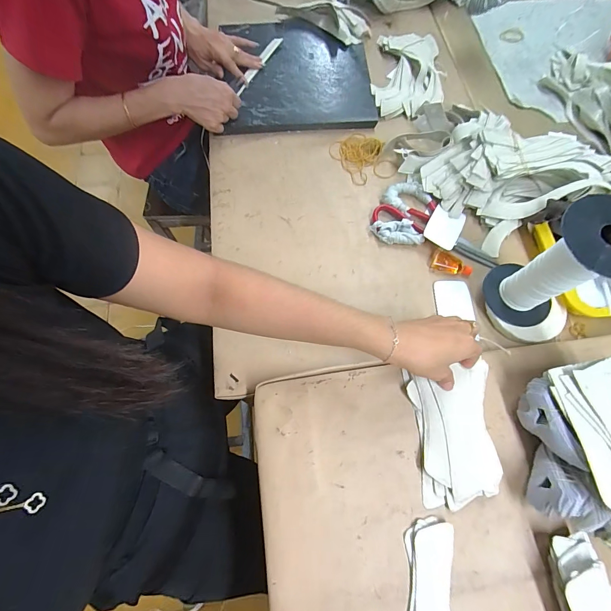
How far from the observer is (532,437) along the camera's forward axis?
0.395m

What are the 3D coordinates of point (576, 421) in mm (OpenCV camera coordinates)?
(289, 124, 347)

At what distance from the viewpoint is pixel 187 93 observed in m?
0.518

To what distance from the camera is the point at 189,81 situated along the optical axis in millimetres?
522

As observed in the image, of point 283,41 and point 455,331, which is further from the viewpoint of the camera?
point 283,41

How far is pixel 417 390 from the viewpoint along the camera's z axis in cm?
40.8

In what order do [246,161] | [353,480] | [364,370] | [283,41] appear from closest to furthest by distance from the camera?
1. [353,480]
2. [364,370]
3. [246,161]
4. [283,41]

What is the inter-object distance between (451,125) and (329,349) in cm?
47.8

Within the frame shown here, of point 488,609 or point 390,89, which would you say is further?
point 390,89

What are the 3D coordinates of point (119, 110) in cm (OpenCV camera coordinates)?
(-29.6, -31.1, 51.8)

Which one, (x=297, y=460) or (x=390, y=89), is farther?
(x=390, y=89)

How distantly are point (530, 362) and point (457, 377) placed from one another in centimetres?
11.1

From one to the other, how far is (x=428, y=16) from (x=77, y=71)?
2.545 ft

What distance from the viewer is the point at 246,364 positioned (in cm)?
45.9

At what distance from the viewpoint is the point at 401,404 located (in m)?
0.409

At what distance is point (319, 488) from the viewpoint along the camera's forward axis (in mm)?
377

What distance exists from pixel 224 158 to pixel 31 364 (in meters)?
0.510

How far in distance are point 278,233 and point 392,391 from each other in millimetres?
302

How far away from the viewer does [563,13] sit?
0.745 metres

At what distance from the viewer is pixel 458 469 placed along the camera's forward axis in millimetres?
369

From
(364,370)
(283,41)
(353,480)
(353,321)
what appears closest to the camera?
(353,321)

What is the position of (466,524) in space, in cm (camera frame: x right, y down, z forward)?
(18.2, 24.7, 36.6)

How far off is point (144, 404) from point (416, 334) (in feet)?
0.839
